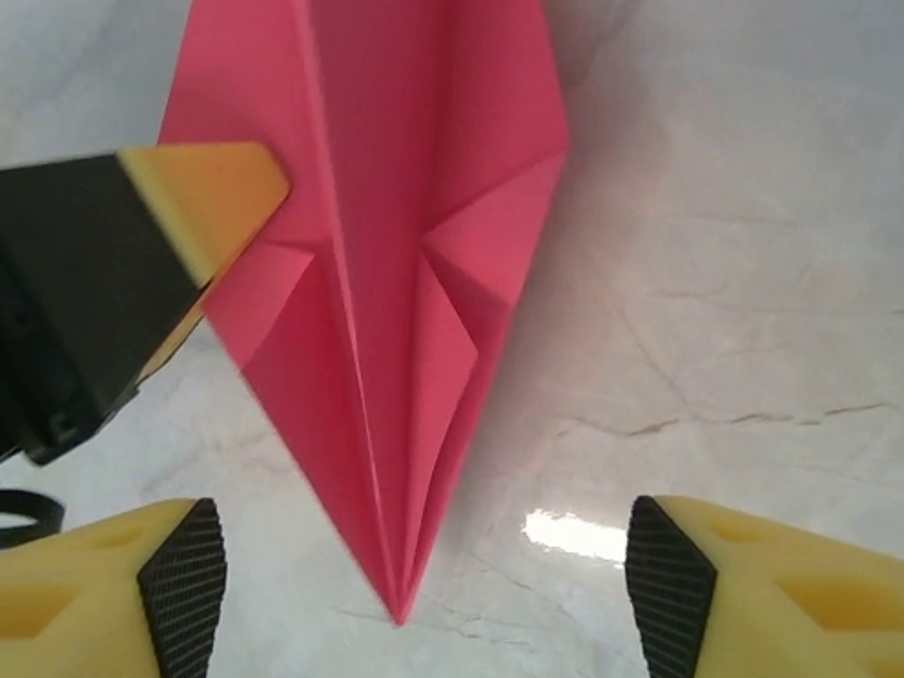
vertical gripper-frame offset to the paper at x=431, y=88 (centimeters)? 4 up
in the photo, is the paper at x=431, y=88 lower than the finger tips no
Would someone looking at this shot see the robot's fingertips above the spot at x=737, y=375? no
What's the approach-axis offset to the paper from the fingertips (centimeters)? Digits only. 10
